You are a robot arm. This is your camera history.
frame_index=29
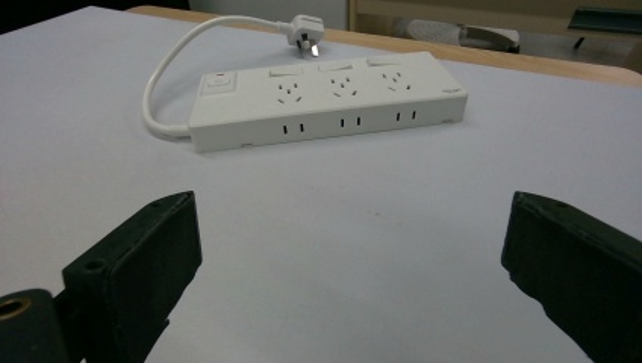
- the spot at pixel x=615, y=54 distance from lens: 1.620 metres
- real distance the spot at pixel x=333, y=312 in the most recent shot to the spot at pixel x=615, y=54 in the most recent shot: 2.182 metres
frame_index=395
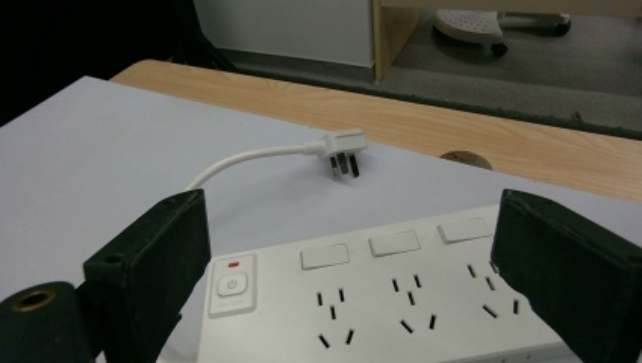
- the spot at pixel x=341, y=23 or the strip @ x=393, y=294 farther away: the spot at pixel x=341, y=23
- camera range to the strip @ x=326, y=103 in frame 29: 0.250 metres
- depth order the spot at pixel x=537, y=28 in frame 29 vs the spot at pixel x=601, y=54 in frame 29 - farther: the spot at pixel x=601, y=54 in frame 29
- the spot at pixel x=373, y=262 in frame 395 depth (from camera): 0.198 metres
